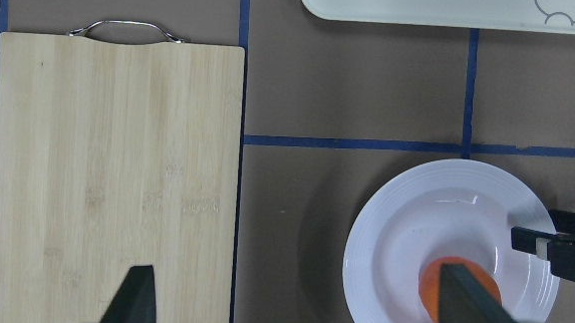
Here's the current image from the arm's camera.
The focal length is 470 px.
In the tool frame, what is the left/right and up/down move toward the orange? Use mm.
Answer:
right: 162 mm and down: 148 mm
Moving forward 610 mm along where it's aimed, does the hand stay short of the plate at <447, 208>? True or false?
Answer:
false
How far laterally do the gripper fingers have to travel to be aligned with the plate at <447, 208>? Use mm.
Answer:
right: 183 mm
How far in front of the tool tip does the orange sit along the gripper's axis, ignoring sideways offset? Use mm.
Answer:
approximately 298 mm
